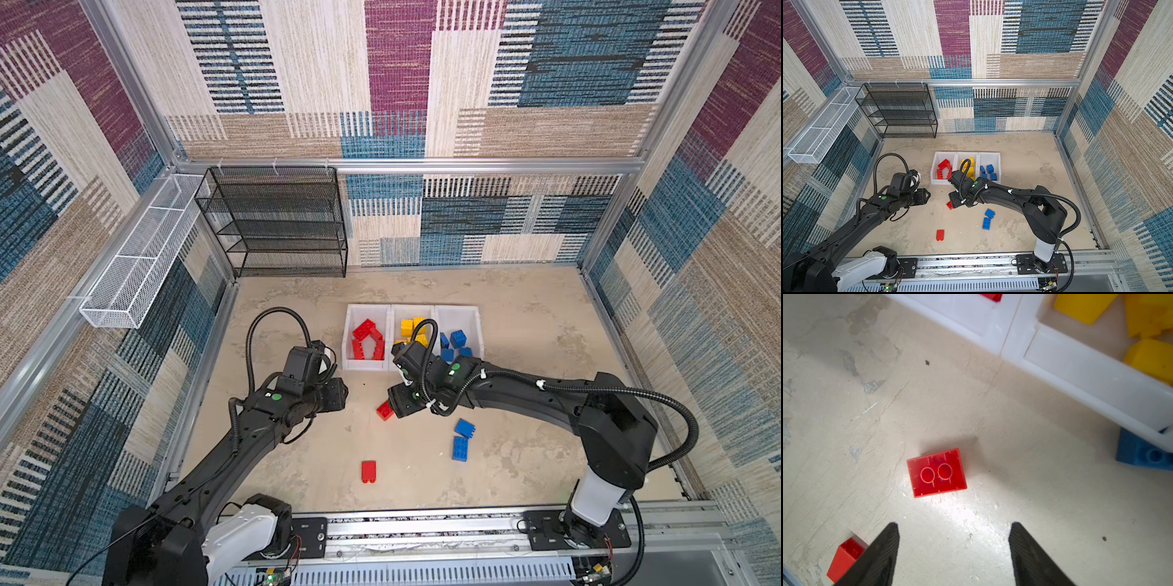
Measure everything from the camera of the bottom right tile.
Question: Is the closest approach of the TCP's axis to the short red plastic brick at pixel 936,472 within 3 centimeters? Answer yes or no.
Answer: Yes.

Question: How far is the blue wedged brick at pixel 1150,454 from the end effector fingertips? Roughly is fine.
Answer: 14 centimeters.

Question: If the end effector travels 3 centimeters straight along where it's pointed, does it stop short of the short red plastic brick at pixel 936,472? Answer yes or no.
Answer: Yes.

